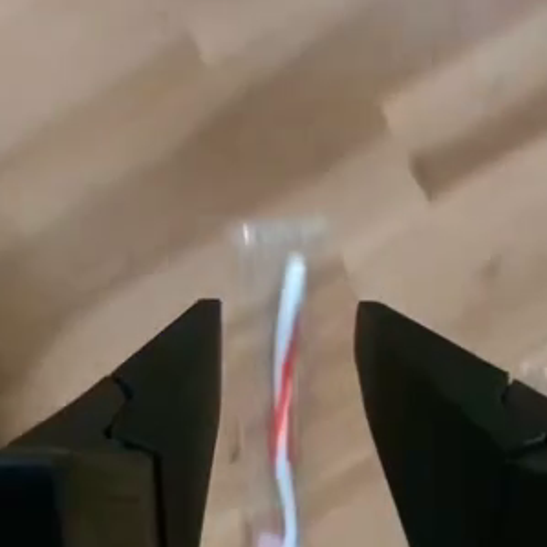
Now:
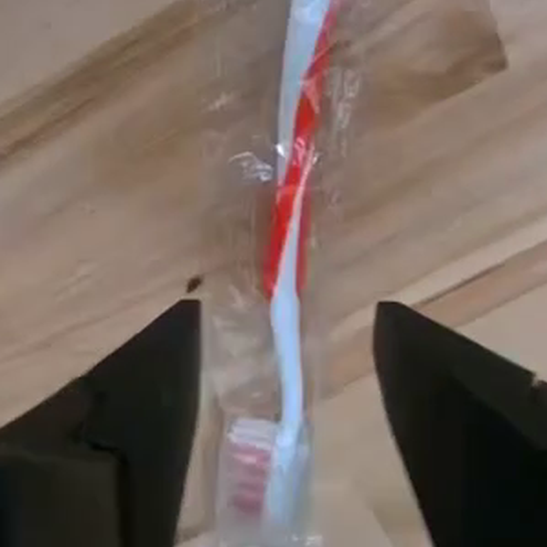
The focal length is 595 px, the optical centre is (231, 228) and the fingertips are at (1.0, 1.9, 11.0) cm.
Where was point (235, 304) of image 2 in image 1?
[256, 465]
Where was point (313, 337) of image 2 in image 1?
[301, 488]
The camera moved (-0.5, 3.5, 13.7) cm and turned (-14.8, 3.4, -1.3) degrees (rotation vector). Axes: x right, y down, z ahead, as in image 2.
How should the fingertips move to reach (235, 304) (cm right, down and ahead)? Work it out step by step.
In image 1: (256, 465)
Lens distortion: too large to triangulate
Depth by eye ~ 14.2 cm
Right of the camera = (x - centre x) * depth / focal length = (235 - 231) * 14.2 / 595 = 0.1 cm
Down from the camera = (y - centre y) * depth / focal length = (304 - 228) * 14.2 / 595 = 1.8 cm
Offset = (right, down, depth) - fingertips = (0.1, 1.8, 14.2) - (1.0, 1.9, 11.0) = (-0.9, -0.1, 3.2) cm
Between the fingers? no
